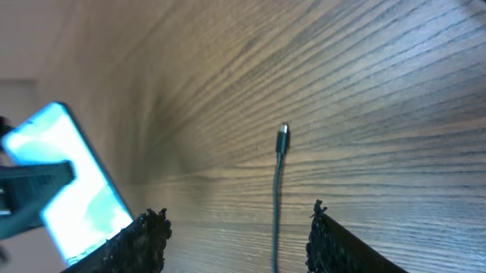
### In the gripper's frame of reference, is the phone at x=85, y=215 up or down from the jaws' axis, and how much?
Down 9.2 cm.

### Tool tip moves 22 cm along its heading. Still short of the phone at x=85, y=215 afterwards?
No.

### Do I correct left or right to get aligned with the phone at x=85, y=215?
left

